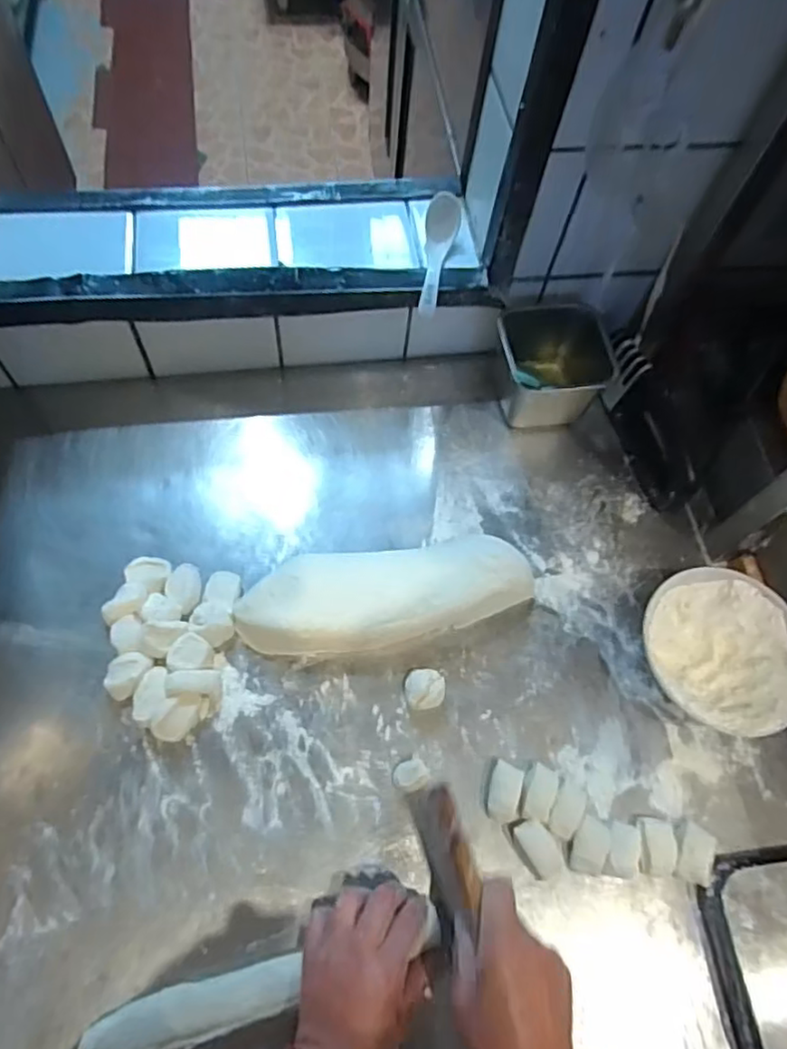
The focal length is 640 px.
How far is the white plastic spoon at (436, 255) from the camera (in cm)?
68.9
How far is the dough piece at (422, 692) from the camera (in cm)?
60.4
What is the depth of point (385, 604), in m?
0.601
